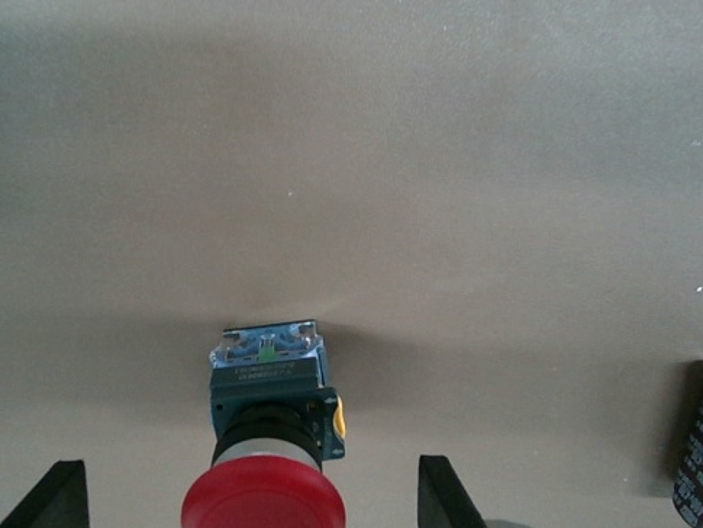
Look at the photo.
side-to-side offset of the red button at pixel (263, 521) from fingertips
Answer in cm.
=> right by 0.4
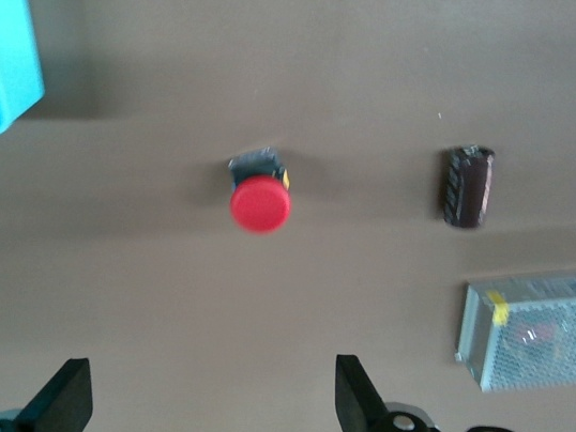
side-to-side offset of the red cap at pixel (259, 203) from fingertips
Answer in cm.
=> right by 2.1
